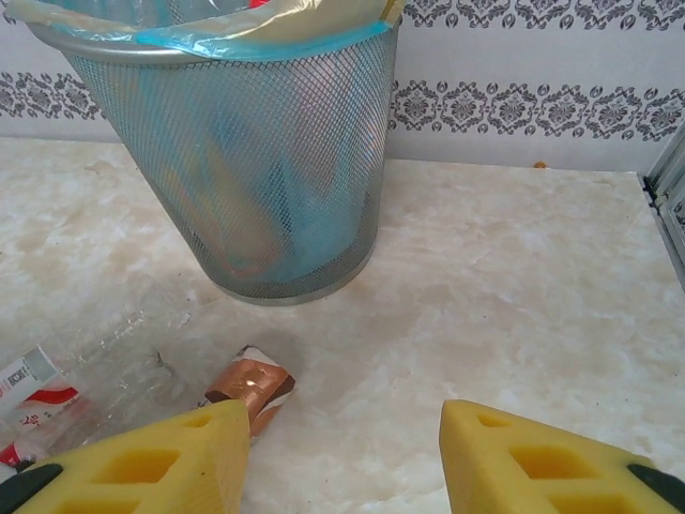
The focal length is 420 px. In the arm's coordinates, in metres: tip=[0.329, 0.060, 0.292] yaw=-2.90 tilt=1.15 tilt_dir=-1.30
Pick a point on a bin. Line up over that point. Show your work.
Bin: at (236, 161)
Spot straight below the gripper: below the picture
Gap right in the picture ≈ -0.077 m
Gap up in the picture ≈ 0.201 m
Picture right, in the arm's axes = (cos(yaw), sin(yaw)) = (cos(-2.90), sin(-2.90)) = (-0.971, -0.239)
Picture up, in the arm's axes = (-sin(yaw), cos(yaw)) = (0.239, -0.971)
Move = gap right × picture right + gap up × picture up = -0.077 × (-0.971, -0.239) + 0.201 × (0.239, -0.971) = (0.123, -0.177) m
Goal = tip + move = (0.329, 0.060) + (0.123, -0.177) = (0.452, -0.117) m
Distance to move = √(0.123² + (-0.177)²) = 0.216 m
Lined up to begin with (within 0.02 m)? 0.216 ≥ 0.02, so no
